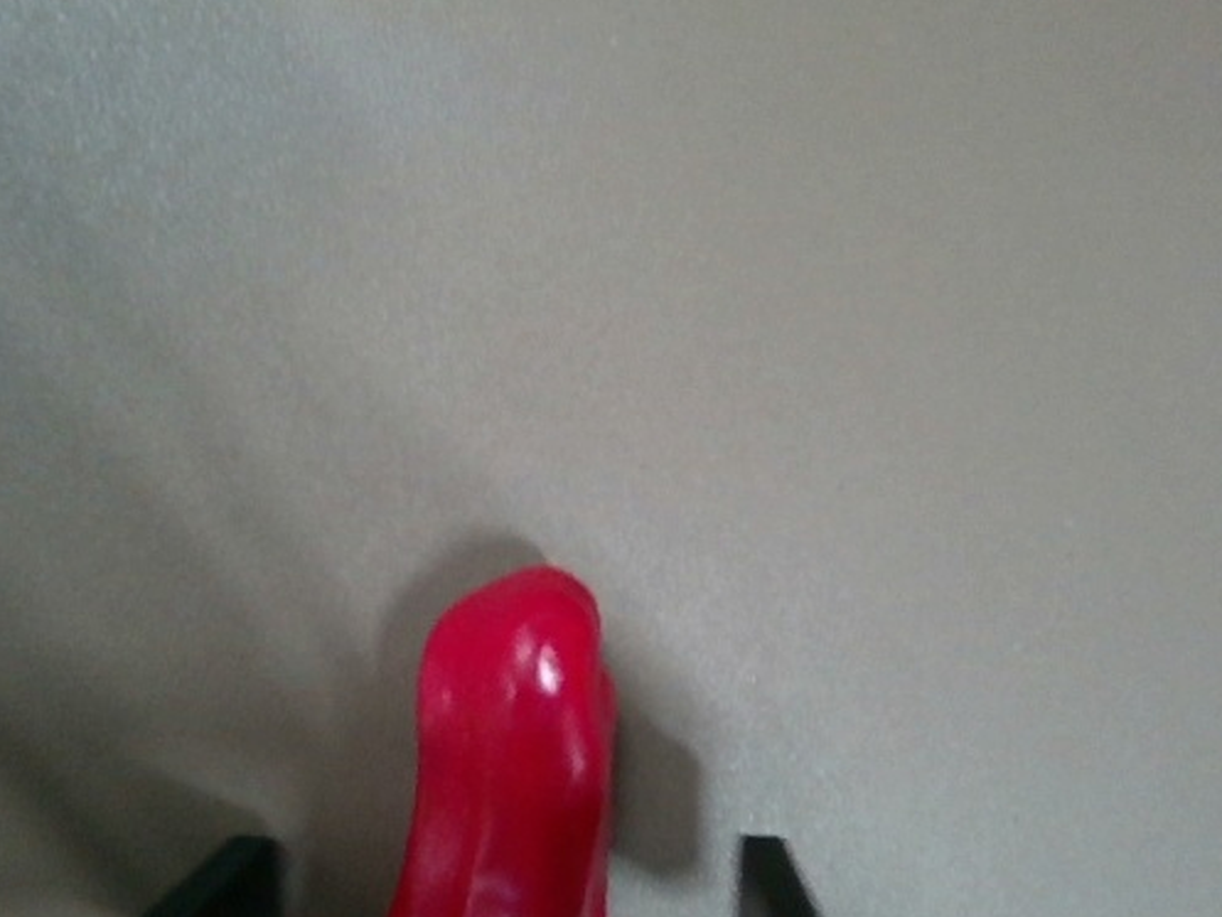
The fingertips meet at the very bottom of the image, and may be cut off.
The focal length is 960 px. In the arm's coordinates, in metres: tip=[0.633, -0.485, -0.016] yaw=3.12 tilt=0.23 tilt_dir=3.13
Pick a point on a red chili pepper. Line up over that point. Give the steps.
Red chili pepper: pixel (497, 854)
Going straight down, the gripper lands at: (508, 904)
Offset right in the image ≈ -0.008 m
Offset up in the image ≈ 0.024 m
Image right, in the arm's axes = (cos(yaw), sin(yaw)) = (cos(3.12), sin(3.12)) = (-1.000, 0.022)
Image up, in the arm's axes = (-sin(yaw), cos(yaw)) = (-0.022, -1.000)
Move = offset right × image right + offset up × image up = -0.008 × (-1.000, 0.022) + 0.024 × (-0.022, -1.000) = (0.007, -0.024) m
New position = tip + move = (0.633, -0.485) + (0.007, -0.024) = (0.640, -0.509) m
Length of the move = √(0.007² + (-0.024)²) = 0.025 m
Lined up before the move (within 0.02 m)? 0.025 ≥ 0.02, so no
